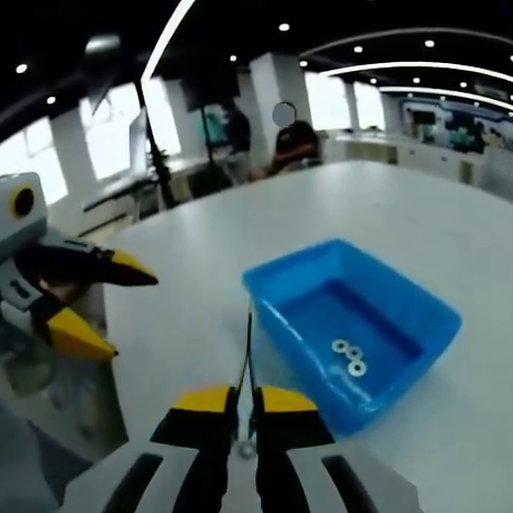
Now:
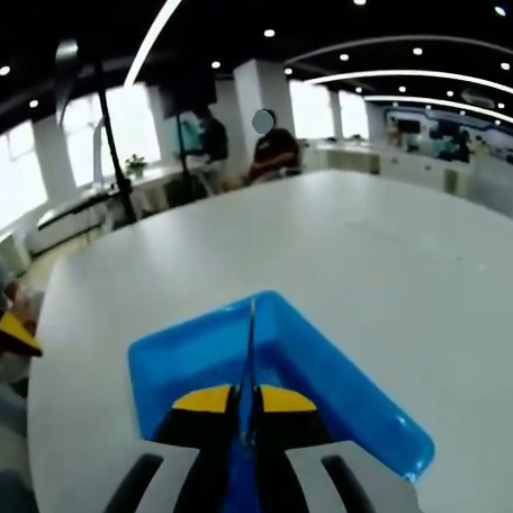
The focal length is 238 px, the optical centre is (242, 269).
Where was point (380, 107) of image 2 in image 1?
[396, 98]
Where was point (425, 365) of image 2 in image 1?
[446, 296]
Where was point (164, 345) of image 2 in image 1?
[266, 275]
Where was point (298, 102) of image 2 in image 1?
[314, 94]
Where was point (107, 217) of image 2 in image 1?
[134, 208]
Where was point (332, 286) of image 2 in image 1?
[371, 246]
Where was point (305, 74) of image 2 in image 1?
[320, 66]
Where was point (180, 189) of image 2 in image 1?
[203, 180]
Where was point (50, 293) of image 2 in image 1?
hidden
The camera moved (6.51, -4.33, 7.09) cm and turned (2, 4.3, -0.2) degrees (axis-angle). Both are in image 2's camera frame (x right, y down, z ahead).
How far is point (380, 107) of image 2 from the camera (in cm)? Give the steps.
In image 1: (396, 98)
Lens distortion: too large to triangulate
Estimated depth ~ 412.1 cm
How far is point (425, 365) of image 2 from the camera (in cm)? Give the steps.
In image 1: (446, 296)
Lens distortion: too large to triangulate
Estimated depth ~ 15.1 cm
